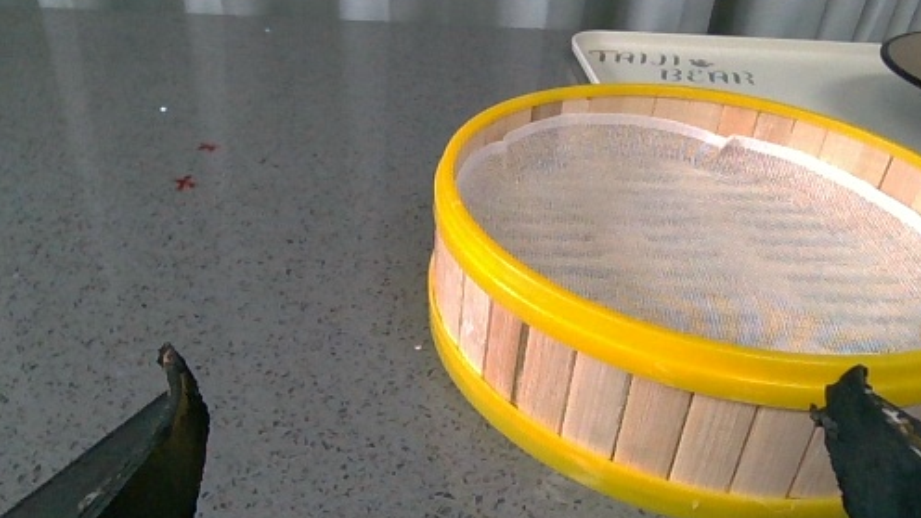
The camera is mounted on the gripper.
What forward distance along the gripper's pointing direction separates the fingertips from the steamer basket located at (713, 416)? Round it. about 8 centimetres
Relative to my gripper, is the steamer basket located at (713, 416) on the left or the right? right
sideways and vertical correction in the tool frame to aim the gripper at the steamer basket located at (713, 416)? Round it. right: 7 centimetres / down: 8 centimetres
